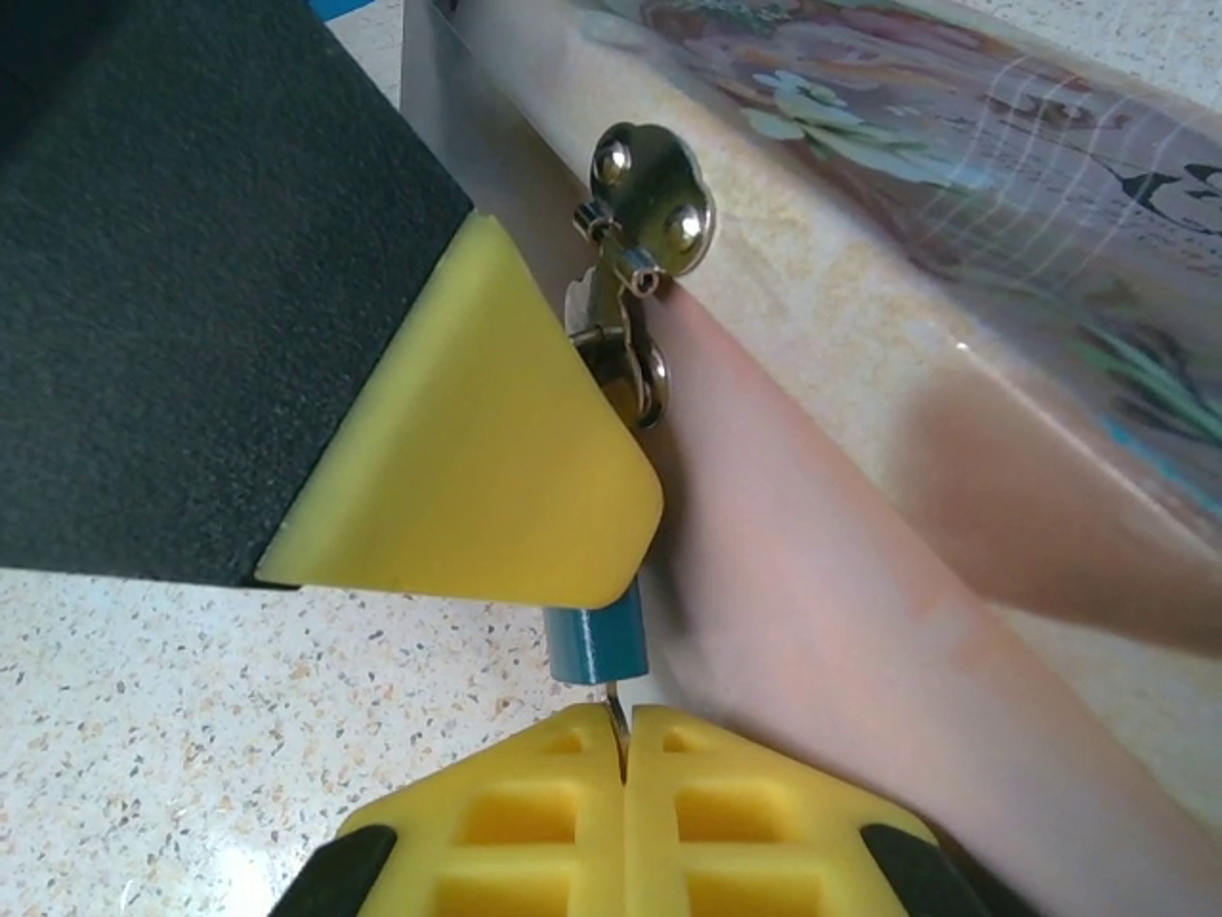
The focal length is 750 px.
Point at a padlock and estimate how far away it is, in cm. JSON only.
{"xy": [596, 642], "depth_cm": 9.6}
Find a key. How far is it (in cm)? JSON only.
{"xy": [617, 715], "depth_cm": 8.7}
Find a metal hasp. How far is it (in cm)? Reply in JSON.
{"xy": [650, 201], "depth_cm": 8.3}
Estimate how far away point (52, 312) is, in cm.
4.9
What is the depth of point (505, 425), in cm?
6.9
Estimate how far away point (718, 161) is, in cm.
7.5
